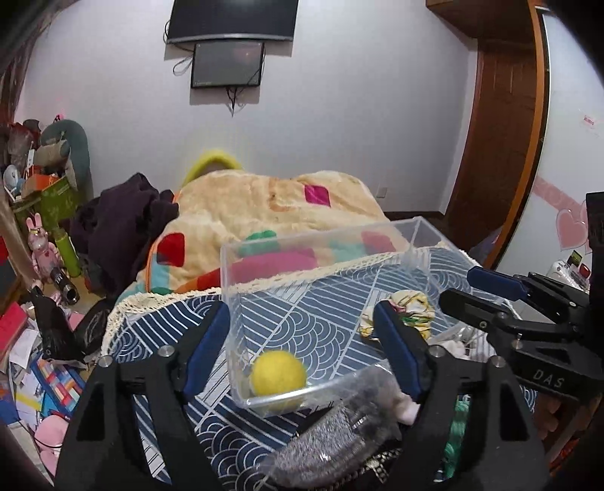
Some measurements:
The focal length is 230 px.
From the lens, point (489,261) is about 109 centimeters away.
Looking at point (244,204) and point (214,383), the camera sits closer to point (214,383).
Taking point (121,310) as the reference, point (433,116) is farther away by 130 centimeters.
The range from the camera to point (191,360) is 7 centimeters.
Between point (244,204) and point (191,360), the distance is 61 centimeters.
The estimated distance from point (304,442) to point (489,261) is 152 centimeters.
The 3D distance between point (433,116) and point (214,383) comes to 221 centimeters.
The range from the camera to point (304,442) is 10 centimeters.
